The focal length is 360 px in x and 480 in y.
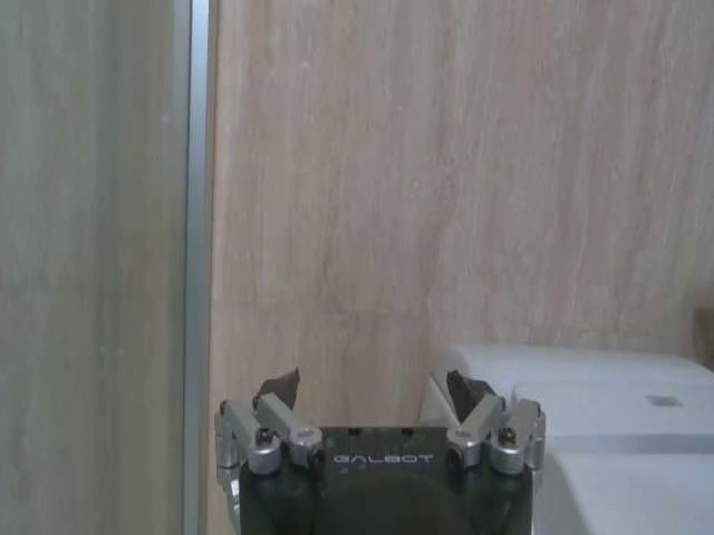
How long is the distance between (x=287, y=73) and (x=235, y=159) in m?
0.13

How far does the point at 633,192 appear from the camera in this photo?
27.07 inches

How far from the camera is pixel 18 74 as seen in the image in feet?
1.56

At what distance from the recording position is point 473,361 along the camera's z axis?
520 mm

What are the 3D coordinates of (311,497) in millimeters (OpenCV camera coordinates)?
(-17, 55, 121)

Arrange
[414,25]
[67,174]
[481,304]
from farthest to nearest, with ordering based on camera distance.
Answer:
1. [481,304]
2. [414,25]
3. [67,174]

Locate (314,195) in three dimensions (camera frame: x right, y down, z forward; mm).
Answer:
(-78, -100, 591)

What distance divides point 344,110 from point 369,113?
0.04 meters

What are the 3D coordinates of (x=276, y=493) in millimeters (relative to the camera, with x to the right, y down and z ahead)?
(-29, 56, 124)

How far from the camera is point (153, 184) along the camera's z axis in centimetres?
51.5

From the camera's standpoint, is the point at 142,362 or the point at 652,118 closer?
the point at 142,362

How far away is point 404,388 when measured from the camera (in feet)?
2.15

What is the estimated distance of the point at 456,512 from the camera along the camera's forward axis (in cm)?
11.3

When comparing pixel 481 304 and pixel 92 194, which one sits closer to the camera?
pixel 92 194

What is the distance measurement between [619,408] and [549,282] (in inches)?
11.11

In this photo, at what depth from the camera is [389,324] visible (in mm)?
638

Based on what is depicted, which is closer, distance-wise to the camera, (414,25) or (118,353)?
(118,353)

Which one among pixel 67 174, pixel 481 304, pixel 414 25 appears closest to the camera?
pixel 67 174

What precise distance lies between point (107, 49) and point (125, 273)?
231 mm

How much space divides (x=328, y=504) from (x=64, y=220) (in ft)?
1.84

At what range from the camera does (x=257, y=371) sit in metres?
0.61

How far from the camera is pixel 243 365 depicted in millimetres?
604

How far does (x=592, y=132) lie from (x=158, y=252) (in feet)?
2.47
